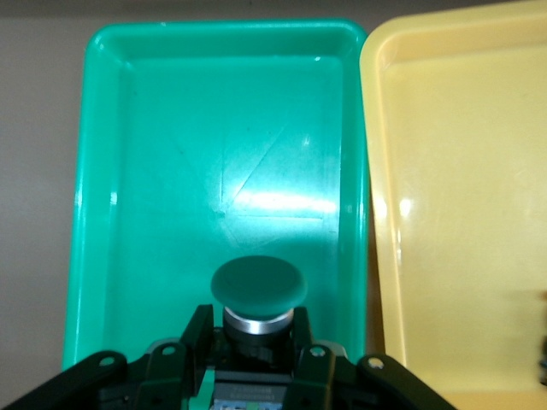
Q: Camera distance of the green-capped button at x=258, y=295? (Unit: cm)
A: Somewhere near 12.7 centimetres.
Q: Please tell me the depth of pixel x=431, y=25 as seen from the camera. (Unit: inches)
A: About 10.4 inches.
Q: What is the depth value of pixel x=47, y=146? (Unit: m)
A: 0.319 metres or so.
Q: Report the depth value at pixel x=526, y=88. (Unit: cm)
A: It's 28.1 centimetres away.
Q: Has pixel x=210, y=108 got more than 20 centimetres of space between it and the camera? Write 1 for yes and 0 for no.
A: 1
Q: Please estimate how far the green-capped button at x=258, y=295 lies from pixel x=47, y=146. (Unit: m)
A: My estimate is 0.304 metres.
